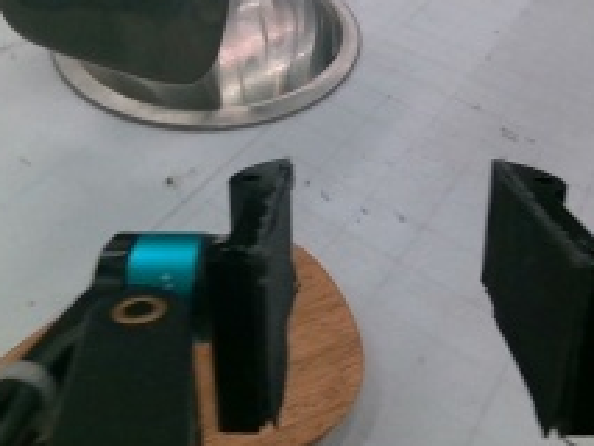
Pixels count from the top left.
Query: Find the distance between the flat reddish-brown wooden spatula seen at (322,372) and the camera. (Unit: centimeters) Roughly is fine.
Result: Roughly 18 cm.
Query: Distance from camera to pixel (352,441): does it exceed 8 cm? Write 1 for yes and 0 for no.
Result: 1
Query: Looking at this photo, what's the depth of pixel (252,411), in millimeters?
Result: Roughly 82 mm.
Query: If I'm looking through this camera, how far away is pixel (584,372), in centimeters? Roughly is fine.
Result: Roughly 7 cm.
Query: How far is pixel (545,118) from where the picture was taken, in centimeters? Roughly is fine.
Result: Roughly 27 cm.
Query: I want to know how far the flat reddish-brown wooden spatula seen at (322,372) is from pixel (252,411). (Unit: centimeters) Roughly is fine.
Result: Roughly 10 cm.
